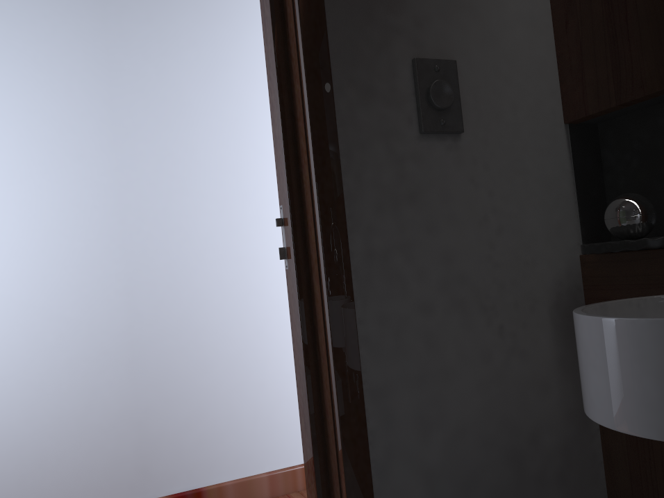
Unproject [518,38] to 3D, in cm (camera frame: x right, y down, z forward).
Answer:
(44, -50, 145)

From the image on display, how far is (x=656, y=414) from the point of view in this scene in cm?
83

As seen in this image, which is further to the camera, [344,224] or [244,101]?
[244,101]

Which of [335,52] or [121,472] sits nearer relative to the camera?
[335,52]

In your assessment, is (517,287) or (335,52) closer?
(335,52)

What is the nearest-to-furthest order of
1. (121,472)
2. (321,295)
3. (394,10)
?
(321,295) < (394,10) < (121,472)

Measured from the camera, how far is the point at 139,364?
2.57 meters

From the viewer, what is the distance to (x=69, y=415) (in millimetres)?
2450

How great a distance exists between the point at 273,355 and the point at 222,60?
136cm

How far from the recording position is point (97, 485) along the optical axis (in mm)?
2474

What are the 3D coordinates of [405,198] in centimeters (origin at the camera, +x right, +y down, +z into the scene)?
(15, -11, 129)

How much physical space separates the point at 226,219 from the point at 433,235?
1600mm

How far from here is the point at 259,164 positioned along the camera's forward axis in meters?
2.83

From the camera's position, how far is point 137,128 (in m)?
2.63

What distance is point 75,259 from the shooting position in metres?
2.50

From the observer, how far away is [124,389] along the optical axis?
254 cm

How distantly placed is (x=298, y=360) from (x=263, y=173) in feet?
5.48

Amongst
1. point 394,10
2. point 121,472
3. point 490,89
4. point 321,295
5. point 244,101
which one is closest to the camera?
point 321,295

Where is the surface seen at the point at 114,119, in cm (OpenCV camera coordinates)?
(-91, -55, 260)

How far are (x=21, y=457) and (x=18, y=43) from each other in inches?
64.0

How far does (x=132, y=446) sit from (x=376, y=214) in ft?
5.87

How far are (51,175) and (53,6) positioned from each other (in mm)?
702

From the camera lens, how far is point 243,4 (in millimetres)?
2859
